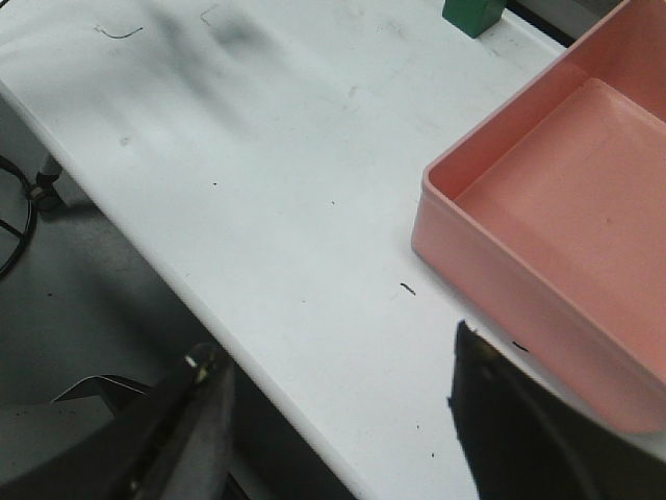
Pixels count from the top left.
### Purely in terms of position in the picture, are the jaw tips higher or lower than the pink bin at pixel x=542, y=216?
Lower

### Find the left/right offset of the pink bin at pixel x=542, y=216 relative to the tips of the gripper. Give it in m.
Right 0.186 metres

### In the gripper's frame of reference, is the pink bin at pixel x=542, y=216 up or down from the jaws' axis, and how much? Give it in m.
Down 0.074 metres

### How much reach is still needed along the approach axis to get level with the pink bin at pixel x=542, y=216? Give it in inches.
13.6 inches

